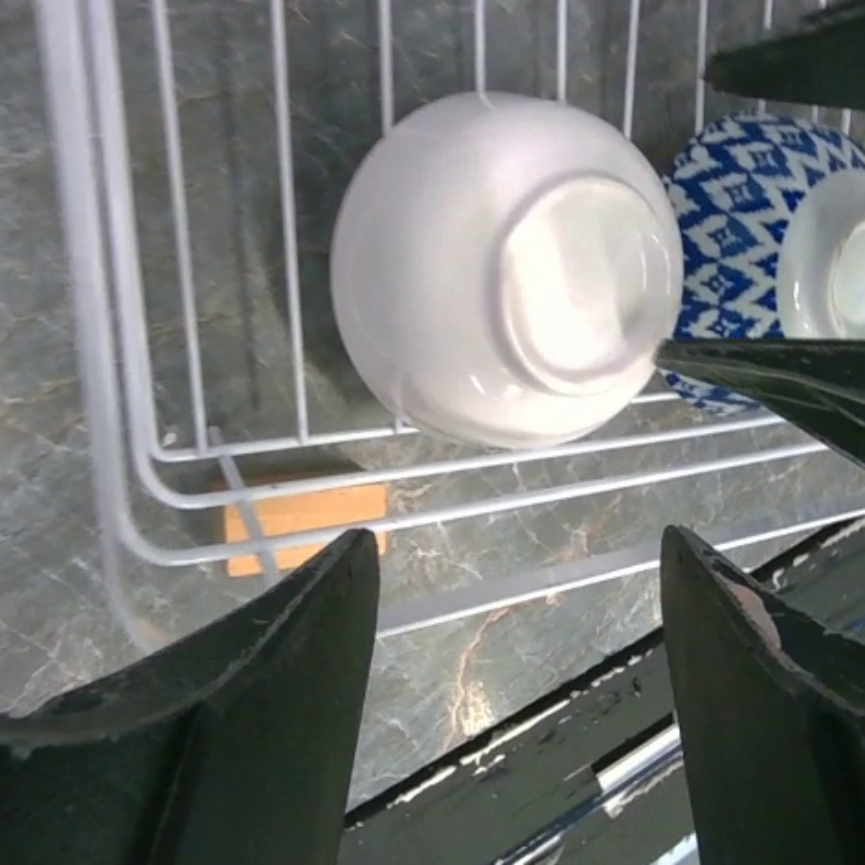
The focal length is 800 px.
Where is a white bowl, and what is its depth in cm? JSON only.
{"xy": [507, 267], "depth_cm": 19.9}
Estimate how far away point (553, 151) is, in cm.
20.8
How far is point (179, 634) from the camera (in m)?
0.257
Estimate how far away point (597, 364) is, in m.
0.225
